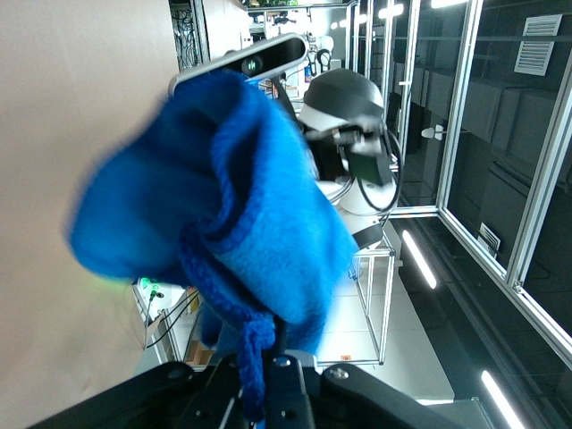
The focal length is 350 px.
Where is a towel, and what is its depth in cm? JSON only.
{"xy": [211, 203], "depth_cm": 13.4}
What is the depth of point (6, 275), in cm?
53.2
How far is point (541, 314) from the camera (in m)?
1.215
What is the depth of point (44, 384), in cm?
59.8
